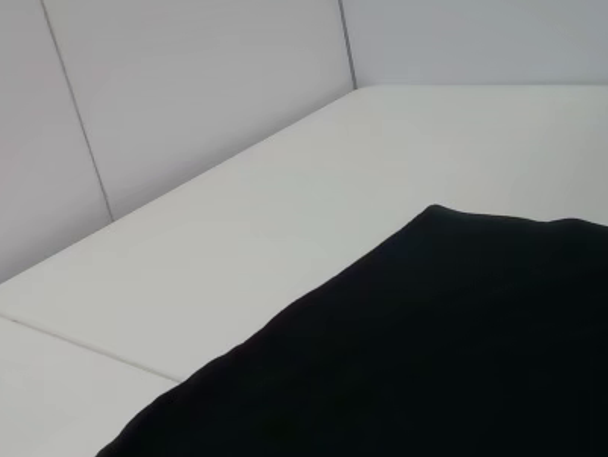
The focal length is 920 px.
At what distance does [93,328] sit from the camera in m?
0.718

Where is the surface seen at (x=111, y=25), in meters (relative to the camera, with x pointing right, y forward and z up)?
(-0.193, 0.914, 0.204)

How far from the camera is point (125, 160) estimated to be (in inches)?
37.53

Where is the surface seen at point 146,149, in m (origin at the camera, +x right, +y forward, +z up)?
(-0.168, 0.970, 0.084)

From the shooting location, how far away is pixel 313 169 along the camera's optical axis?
939 mm

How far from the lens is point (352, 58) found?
1.150 m

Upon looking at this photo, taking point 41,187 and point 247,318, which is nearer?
point 247,318

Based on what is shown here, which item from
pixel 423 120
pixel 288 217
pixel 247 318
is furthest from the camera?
pixel 423 120

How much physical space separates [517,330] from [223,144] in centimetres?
53.5

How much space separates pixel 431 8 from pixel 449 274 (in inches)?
18.34

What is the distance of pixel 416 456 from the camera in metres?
0.492

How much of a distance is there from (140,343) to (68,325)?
0.285ft

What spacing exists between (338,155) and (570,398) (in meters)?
0.492

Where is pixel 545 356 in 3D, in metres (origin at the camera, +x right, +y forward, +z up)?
(0.141, 0.550, -0.075)

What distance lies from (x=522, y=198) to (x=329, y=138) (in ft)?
0.990

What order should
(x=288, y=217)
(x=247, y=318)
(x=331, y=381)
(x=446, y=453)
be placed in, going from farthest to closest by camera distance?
(x=288, y=217)
(x=247, y=318)
(x=331, y=381)
(x=446, y=453)

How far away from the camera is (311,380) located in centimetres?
57.8

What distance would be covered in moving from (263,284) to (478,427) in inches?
10.22

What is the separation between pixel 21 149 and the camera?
869 millimetres

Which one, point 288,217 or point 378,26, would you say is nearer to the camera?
point 288,217

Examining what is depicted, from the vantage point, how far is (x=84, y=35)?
89.6 centimetres

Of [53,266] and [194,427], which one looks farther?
[53,266]

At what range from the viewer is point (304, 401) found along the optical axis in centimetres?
55.9
